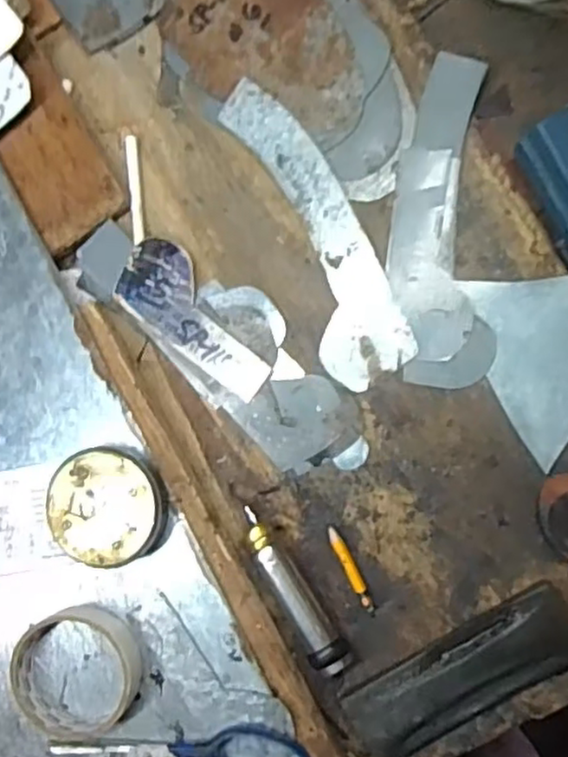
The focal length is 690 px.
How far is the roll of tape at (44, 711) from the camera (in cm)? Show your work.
Opposite edges: (76, 605), (76, 742)
Real span across the line of sight ≈ 9.2 cm
Span in pixels = 742 − 605 = 137 px
Distance from the camera = focal length × real span ÷ span in pixels = 690 × 9.2 ÷ 137 = 46.3 cm
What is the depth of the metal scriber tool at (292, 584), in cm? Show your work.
Opposite edges: (249, 505), (339, 673)
Real span across the line of sight ≈ 12.6 cm
Span in pixels = √((339 − 249)² + (673 − 505)²) = 191 px
Distance from the camera = focal length × real span ÷ span in pixels = 690 × 12.6 ÷ 191 = 45.5 cm
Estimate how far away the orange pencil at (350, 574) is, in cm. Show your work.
Opposite edges: (329, 526), (372, 612)
Real span across the line of sight ≈ 6.4 cm
Span in pixels = √((372 − 329)² + (612 − 526)²) = 96 px
Distance from the camera = focal length × real span ÷ span in pixels = 690 × 6.4 ÷ 96 = 46.0 cm
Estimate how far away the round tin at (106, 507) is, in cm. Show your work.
Opposite edges: (106, 446), (106, 569)
Real span across the line of sight ≈ 8.2 cm
Span in pixels = 569 − 446 = 123 px
Distance from the camera = focal length × real span ÷ span in pixels = 690 × 8.2 ÷ 123 = 46.0 cm
